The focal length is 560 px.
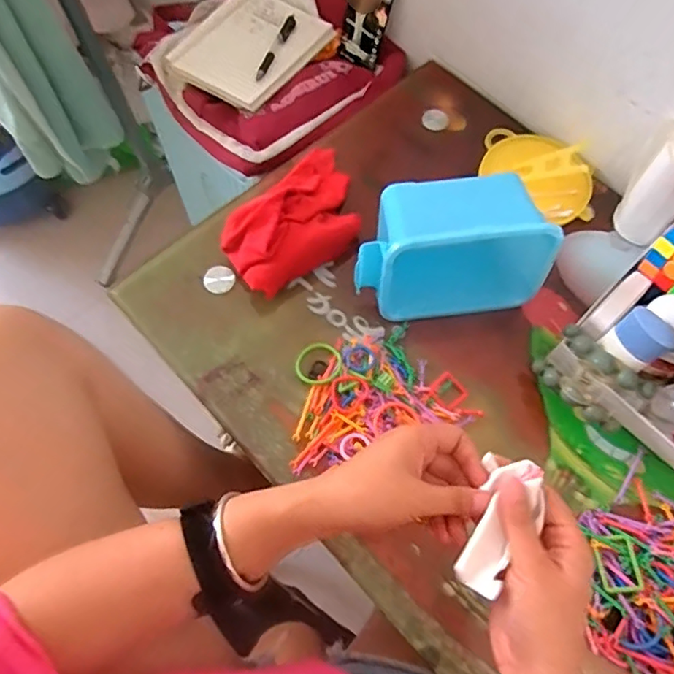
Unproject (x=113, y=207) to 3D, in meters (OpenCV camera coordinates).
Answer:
(-0.586, -0.339, 1.444)

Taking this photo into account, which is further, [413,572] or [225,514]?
[413,572]

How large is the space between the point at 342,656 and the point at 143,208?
111.3 cm

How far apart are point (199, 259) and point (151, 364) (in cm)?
90.9

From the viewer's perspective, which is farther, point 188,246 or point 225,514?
point 188,246

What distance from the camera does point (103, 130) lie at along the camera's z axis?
1019mm

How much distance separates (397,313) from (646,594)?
0.334 metres

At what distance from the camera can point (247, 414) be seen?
0.570 m

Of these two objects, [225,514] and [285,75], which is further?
[285,75]

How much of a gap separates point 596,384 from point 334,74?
1.792ft

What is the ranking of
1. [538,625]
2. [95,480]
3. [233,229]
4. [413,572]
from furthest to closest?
[233,229] → [413,572] → [95,480] → [538,625]

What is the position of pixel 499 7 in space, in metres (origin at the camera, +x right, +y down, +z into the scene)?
(0.194, -0.394, 0.660)

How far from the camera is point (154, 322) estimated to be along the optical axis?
599 millimetres

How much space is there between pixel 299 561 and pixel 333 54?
0.958 meters

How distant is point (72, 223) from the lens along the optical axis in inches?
57.53

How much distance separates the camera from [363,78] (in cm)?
77.7

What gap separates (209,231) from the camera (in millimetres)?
641

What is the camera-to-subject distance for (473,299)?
1.927 feet

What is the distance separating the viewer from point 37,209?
1420 millimetres

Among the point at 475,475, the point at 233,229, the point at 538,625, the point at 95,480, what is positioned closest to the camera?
the point at 538,625

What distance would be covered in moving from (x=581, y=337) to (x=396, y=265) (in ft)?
0.620

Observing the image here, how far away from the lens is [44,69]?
0.892 meters

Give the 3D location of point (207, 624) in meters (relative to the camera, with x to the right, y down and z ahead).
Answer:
(-0.104, 0.230, 0.448)
